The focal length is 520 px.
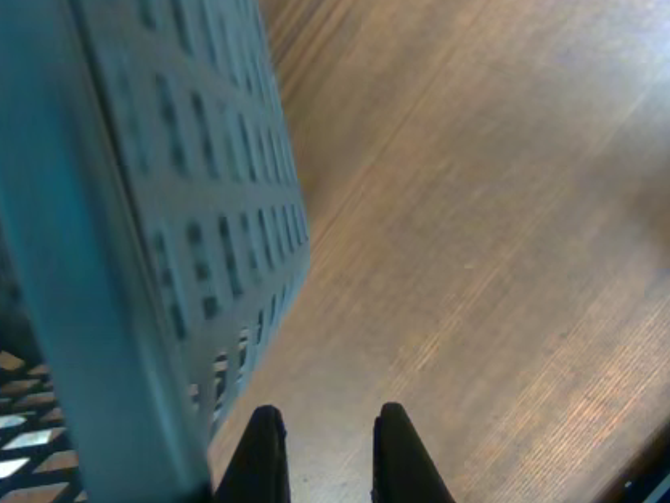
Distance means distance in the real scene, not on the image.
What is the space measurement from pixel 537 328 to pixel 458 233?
7.8cm

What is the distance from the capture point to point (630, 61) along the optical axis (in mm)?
294

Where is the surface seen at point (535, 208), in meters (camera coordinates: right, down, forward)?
(0.124, -0.027, 0.315)

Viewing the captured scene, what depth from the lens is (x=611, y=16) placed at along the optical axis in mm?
294

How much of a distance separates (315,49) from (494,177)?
138mm

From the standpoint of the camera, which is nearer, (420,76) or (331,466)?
(420,76)

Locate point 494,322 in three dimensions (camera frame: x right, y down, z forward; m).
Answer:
(0.102, 0.045, 0.329)

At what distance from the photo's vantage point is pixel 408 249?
33.4 centimetres

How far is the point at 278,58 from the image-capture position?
1.099 ft

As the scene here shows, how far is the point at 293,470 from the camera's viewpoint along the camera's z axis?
1.213 ft

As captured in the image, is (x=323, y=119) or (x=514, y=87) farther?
(x=323, y=119)

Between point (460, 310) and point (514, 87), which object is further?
point (460, 310)

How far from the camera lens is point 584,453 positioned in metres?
0.327

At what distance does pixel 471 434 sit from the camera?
34.1 cm

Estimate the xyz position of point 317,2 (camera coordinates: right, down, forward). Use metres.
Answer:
(-0.011, -0.156, 0.326)

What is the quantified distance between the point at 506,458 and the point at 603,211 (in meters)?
0.171

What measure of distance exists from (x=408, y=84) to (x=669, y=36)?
0.152 metres

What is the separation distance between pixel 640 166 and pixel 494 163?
0.281 ft

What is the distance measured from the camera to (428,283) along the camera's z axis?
33.4 centimetres

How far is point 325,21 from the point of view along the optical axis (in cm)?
32.7

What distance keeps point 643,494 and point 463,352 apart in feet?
0.456
